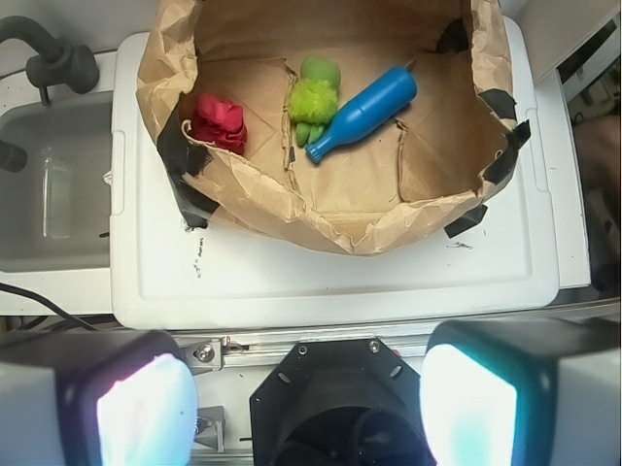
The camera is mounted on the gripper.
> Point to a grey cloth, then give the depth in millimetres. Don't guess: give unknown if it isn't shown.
unknown
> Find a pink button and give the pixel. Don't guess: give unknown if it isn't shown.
unknown
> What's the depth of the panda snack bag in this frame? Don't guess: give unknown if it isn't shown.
unknown
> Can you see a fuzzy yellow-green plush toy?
yes
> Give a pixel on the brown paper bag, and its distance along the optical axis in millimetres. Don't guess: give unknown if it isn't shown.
(293, 210), 166 millimeters
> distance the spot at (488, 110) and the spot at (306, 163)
153 millimeters
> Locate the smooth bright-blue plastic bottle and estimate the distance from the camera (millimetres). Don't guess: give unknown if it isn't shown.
(361, 113), 270 millimeters
